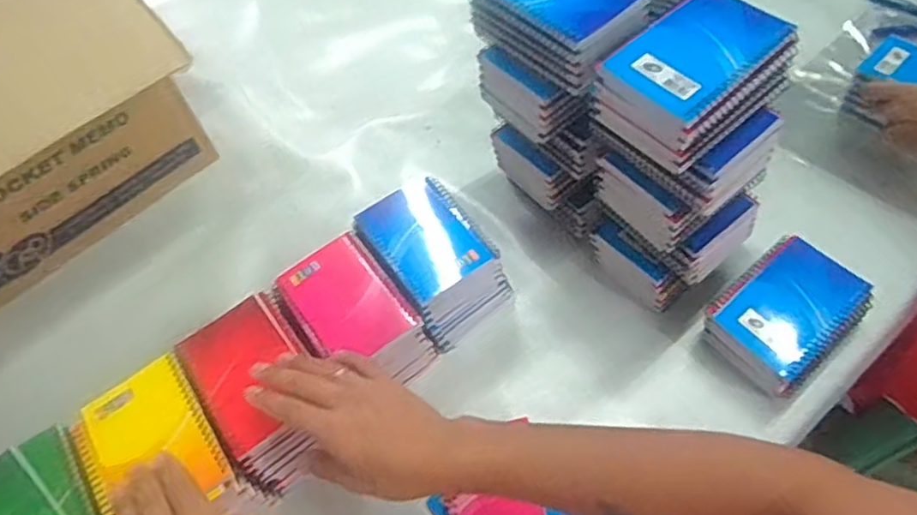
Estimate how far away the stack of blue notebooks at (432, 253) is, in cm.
68.9
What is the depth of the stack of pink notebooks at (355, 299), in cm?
65.1
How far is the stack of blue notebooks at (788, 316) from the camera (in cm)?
63.3
